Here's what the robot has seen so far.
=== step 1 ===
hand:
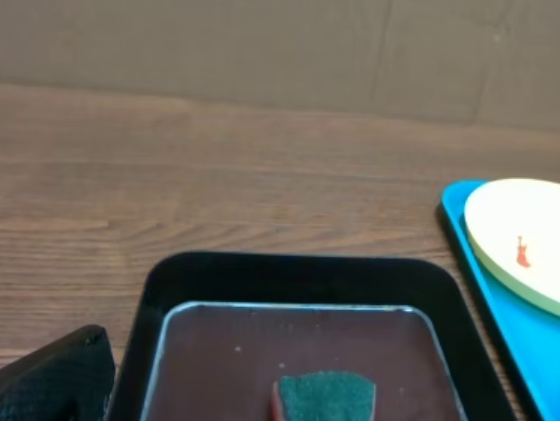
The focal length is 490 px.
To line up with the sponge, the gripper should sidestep left.
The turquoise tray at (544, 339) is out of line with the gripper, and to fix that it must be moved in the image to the left.
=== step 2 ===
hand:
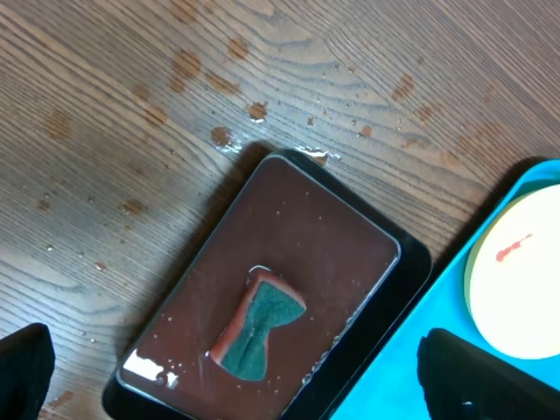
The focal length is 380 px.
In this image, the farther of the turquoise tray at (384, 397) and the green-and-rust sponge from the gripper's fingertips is the turquoise tray.
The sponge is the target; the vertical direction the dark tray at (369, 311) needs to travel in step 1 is down.
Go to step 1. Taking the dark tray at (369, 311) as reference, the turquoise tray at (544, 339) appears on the right side in the photo.
